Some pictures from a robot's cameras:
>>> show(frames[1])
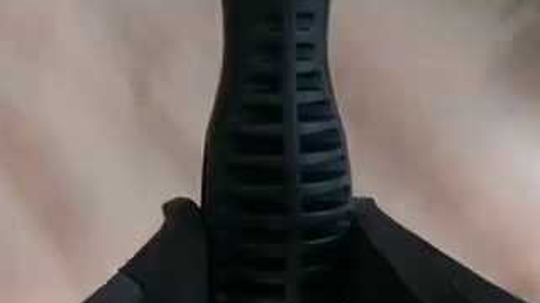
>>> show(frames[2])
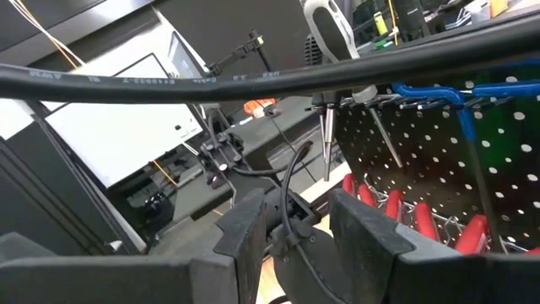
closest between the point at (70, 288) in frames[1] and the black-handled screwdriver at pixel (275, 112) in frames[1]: The black-handled screwdriver at pixel (275, 112) in frames[1]
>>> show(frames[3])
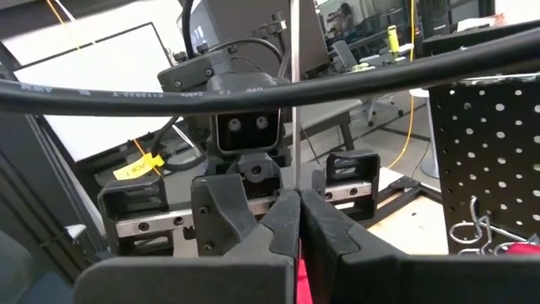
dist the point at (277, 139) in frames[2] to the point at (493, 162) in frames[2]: 35.9 inches
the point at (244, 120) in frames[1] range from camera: 3.6 inches
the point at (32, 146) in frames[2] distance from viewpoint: 100.7 inches
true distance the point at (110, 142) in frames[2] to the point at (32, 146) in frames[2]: 26.9 inches
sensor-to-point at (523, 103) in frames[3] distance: 8.3 inches
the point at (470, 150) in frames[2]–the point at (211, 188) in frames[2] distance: 40.4 inches
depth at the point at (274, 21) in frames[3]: 49.4 inches
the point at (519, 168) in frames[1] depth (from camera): 12.7 inches
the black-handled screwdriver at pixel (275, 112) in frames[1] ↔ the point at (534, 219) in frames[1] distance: 10.7 inches
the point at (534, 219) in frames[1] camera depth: 12.5 inches
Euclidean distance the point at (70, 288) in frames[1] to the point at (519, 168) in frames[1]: 10.4 inches
